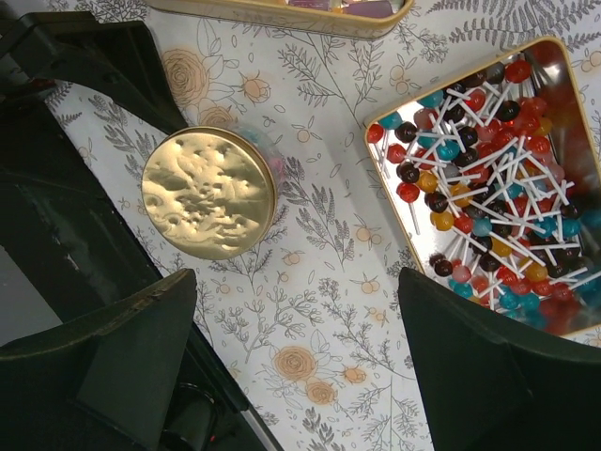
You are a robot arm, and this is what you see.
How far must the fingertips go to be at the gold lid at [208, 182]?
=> About 10.1 centimeters from the gold lid at [208, 182].
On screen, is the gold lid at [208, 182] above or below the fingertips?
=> The gold lid at [208, 182] appears above the fingertips in the frame.
